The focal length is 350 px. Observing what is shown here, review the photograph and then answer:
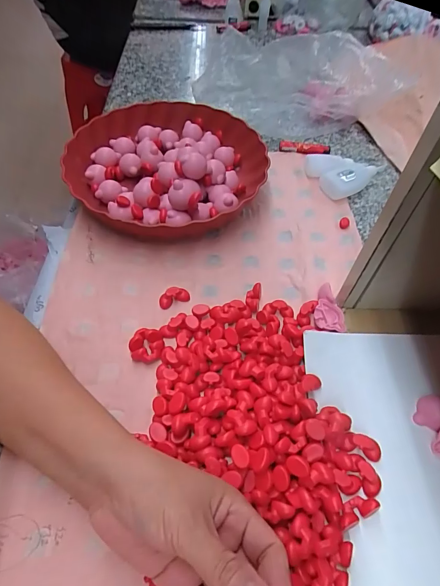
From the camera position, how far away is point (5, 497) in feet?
0.868

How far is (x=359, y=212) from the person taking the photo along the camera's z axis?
0.456 meters

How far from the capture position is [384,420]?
0.291 meters

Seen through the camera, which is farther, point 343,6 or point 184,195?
point 343,6

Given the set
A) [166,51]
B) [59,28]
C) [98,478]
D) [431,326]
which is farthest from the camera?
[59,28]

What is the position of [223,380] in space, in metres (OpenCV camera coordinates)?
(0.003, 0.078, 0.310)

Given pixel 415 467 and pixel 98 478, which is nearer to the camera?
pixel 98 478

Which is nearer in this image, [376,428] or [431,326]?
[376,428]

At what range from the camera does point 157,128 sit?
0.500 metres

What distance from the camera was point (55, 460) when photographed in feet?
0.763

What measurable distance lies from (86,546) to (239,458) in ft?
0.406

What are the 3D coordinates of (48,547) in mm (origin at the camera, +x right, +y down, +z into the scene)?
(-120, 180, 247)

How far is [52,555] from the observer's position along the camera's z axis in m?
0.245

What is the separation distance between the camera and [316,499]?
9.70 inches

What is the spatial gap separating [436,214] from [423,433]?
0.175m

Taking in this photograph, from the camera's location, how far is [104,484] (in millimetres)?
213

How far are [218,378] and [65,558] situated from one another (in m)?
0.165

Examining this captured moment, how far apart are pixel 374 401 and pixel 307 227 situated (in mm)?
225

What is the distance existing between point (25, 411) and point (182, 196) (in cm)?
24.8

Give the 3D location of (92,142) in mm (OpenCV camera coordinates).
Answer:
(-167, -198, 468)

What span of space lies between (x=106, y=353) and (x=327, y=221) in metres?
0.305

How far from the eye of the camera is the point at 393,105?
531 millimetres

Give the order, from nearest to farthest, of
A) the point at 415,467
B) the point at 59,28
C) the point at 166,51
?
the point at 415,467 < the point at 166,51 < the point at 59,28
